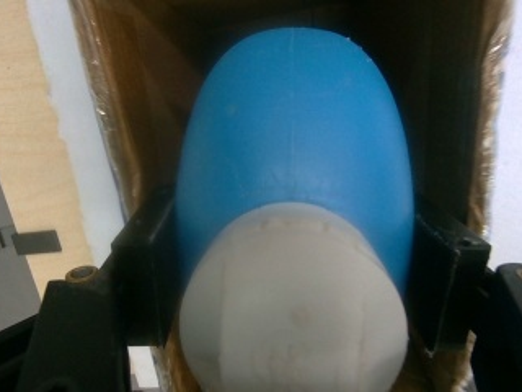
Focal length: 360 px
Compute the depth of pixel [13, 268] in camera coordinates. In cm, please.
I'd say 108.7 centimetres.

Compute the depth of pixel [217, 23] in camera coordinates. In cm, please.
I'd say 23.0 centimetres.

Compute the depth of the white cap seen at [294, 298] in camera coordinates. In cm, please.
I'd say 5.7 centimetres.

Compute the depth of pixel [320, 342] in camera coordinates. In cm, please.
I'd say 5.5 centimetres.

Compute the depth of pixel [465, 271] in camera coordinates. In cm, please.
I'd say 7.3 centimetres.

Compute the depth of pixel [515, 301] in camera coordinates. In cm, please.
I'd say 6.3 centimetres.

